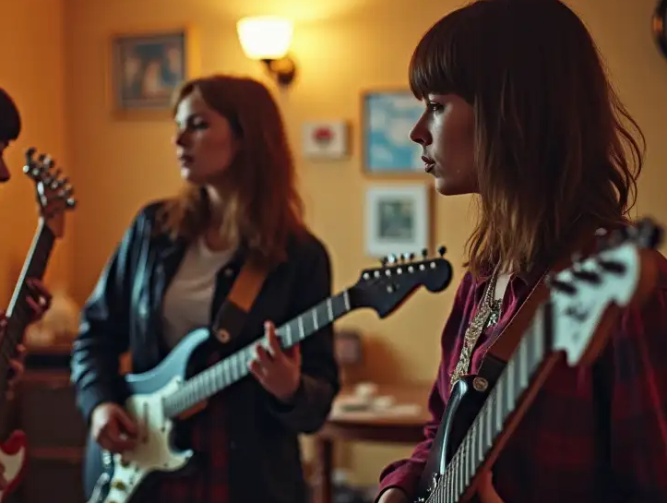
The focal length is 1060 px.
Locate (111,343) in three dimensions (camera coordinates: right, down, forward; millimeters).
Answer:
(-464, 192, 2199)

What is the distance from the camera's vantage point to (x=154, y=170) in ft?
15.2

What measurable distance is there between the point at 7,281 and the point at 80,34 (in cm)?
116

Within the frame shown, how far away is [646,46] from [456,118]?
2.83 m

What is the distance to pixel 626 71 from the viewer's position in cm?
379

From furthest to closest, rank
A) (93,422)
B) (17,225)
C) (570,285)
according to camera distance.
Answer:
(17,225), (93,422), (570,285)

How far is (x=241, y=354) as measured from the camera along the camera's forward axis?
1918 millimetres

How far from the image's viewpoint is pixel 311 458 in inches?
168

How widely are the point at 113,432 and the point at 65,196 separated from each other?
1.55 feet

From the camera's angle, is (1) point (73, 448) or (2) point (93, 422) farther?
(1) point (73, 448)

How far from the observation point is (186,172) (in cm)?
205

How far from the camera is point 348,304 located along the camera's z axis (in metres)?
1.81

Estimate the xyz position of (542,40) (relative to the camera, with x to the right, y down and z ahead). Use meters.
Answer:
(0.21, -0.22, 1.11)

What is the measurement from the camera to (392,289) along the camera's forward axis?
1771 millimetres

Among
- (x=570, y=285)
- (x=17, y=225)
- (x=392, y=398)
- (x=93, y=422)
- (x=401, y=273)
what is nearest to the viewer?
(x=570, y=285)

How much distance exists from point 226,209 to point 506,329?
106cm

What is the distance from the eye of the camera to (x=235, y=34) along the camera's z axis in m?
4.44

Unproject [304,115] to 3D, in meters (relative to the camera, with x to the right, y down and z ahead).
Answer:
(-0.12, -0.55, 4.32)

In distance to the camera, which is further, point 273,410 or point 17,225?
point 17,225

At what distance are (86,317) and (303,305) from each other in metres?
0.50

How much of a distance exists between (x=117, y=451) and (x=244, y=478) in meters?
0.27

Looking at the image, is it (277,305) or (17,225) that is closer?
(277,305)

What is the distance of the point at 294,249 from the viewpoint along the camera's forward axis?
2.05 metres
